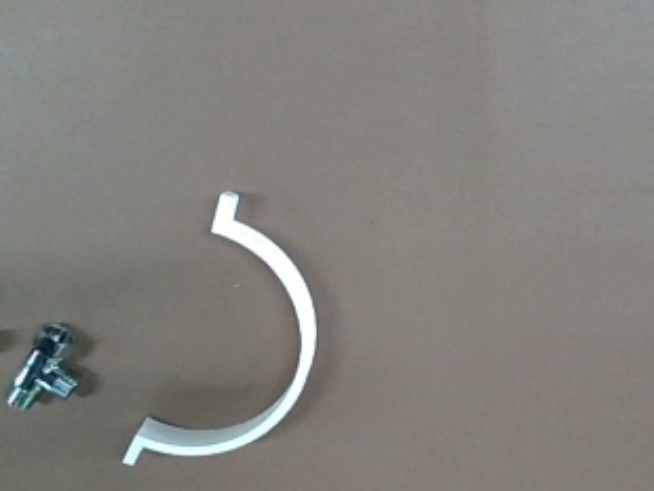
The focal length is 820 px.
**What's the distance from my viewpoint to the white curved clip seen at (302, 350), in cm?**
54.8 centimetres

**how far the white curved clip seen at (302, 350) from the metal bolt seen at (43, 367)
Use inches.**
6.9 inches

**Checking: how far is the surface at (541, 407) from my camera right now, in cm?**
55.2 centimetres

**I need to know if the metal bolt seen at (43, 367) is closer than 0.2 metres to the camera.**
No

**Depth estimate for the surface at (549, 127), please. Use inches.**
20.5 inches

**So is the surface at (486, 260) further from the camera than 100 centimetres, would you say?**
No

